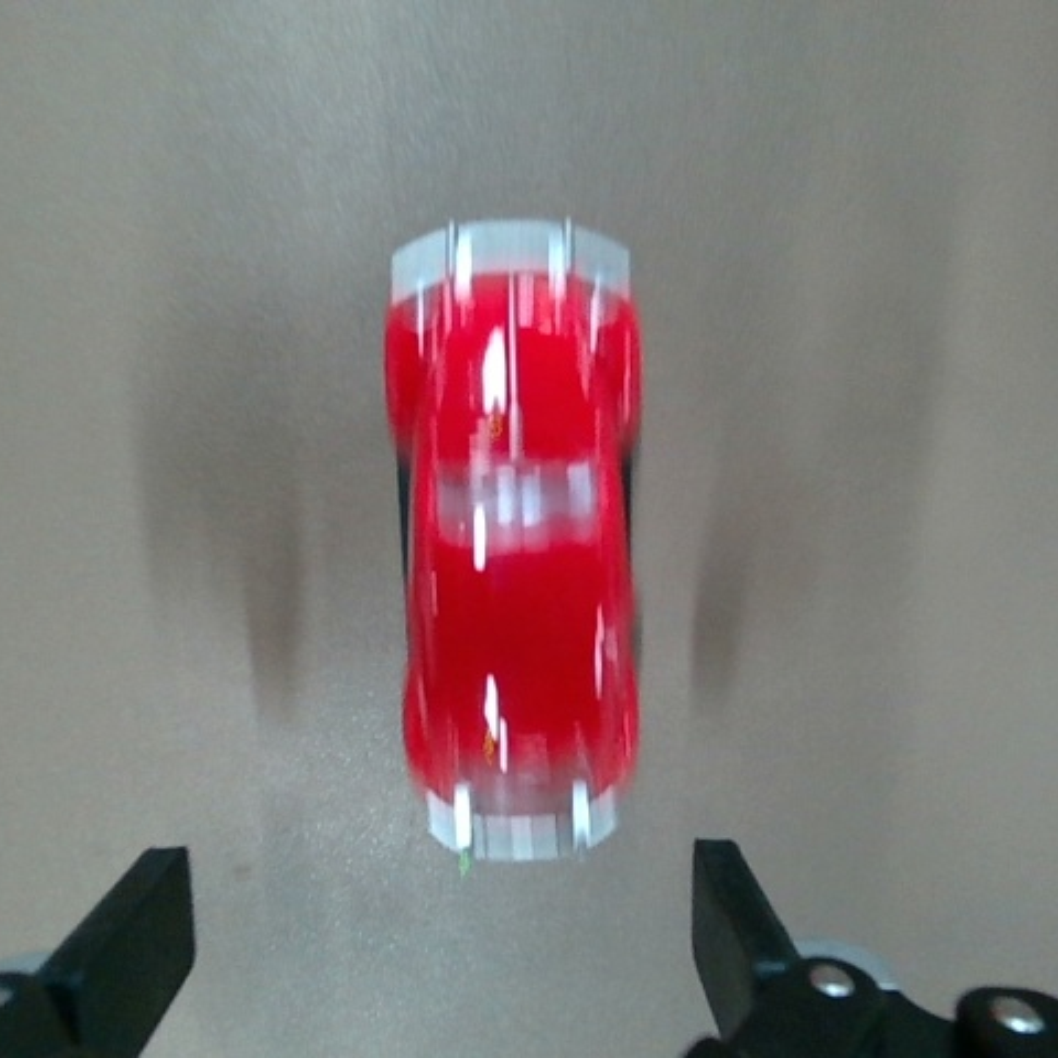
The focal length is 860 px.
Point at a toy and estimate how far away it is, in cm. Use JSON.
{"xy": [510, 320], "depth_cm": 12.3}
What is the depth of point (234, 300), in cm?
16.3
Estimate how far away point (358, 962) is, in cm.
19.3
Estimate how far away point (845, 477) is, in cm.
17.1
